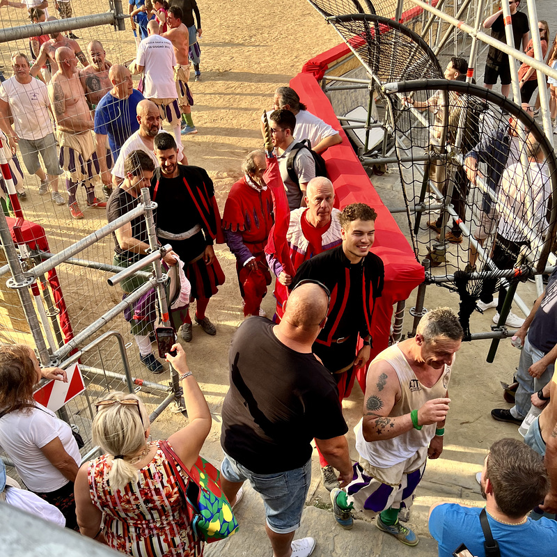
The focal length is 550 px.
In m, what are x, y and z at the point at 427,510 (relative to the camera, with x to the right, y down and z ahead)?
(0.97, 1.51, 3.57)

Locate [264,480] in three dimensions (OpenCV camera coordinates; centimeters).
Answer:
(-7, 105, 285)

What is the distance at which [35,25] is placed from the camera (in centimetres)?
308

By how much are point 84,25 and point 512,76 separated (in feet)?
10.7

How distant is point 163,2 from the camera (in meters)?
9.03

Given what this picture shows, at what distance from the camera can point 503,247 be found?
14.0ft

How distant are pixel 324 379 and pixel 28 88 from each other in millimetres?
5738

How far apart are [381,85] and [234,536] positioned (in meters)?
2.98

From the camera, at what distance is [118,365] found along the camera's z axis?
4754 mm

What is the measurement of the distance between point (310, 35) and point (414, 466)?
1169cm

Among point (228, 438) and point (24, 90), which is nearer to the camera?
point (228, 438)

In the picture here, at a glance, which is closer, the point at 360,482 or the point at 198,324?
the point at 360,482

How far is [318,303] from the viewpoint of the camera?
2.54 metres

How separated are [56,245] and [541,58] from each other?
5248 mm

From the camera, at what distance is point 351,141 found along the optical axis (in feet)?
24.8

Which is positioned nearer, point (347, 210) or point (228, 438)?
point (228, 438)

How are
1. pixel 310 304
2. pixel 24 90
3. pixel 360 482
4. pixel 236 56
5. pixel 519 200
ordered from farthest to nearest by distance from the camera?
pixel 236 56
pixel 24 90
pixel 519 200
pixel 360 482
pixel 310 304

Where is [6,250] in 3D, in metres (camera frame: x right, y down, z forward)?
(-1.29, -0.13, 2.61)

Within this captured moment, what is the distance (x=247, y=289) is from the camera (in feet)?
16.3

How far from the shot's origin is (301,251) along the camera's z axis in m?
3.96

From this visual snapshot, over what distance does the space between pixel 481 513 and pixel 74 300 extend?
451cm

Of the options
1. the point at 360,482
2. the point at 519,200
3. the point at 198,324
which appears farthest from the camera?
the point at 198,324

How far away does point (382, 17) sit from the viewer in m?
5.67
